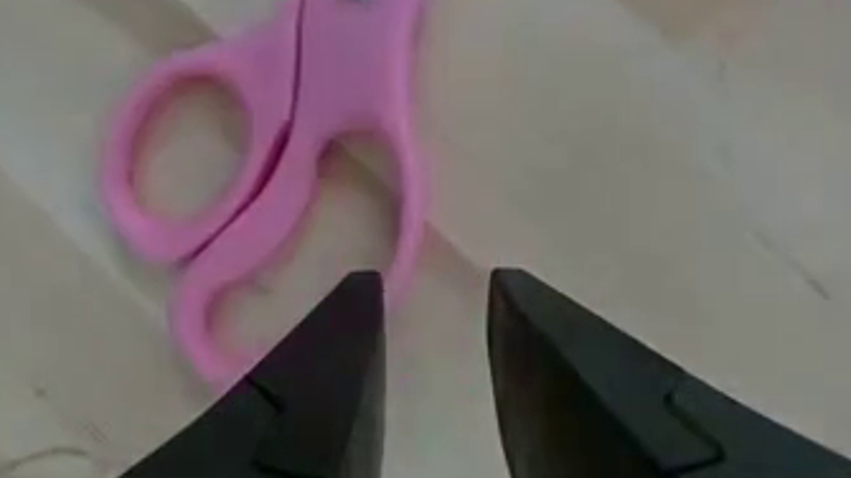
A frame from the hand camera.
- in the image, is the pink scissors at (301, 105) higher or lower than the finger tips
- The pink scissors at (301, 105) is higher in the image.
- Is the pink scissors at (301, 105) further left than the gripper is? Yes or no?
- Yes.
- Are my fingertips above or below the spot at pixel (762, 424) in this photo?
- In the photo, the fingertips are above the spot at pixel (762, 424).
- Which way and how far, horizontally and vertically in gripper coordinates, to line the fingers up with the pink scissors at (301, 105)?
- In the end effector's frame, pointing the fingers straight at the pink scissors at (301, 105) calls for a shift of 2.2 centimetres left and 2.1 centimetres up.
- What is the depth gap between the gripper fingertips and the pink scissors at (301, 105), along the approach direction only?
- The forward offset of the pink scissors at (301, 105) from the gripper's fingertips along the approach axis is 2.8 centimetres.
